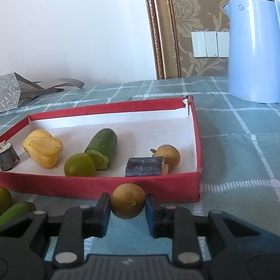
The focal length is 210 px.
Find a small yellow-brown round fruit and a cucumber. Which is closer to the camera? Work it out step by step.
Small yellow-brown round fruit: at (128, 200), depth ~ 12.6 cm
Cucumber: at (103, 148), depth ~ 23.7 cm
Compare the depths: 12.6 < 23.7
Closer to the camera: small yellow-brown round fruit
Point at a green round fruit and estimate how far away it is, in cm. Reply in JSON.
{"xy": [79, 165], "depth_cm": 21.4}
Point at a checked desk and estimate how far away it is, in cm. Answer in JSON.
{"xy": [274, 165], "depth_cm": 19.9}
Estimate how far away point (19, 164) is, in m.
0.288
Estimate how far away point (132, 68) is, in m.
0.780
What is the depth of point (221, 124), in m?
0.306
